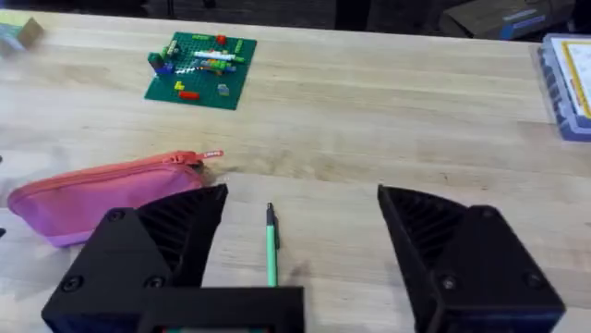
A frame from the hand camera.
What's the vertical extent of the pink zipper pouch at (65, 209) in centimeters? It stands 9.7 centimeters high.
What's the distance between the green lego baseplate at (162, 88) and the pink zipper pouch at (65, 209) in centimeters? It's about 25.6 centimeters.
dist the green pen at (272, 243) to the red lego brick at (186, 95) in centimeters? About 29.2 centimeters, straight-line.
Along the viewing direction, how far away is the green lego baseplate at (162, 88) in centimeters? 58.5 centimeters or so.
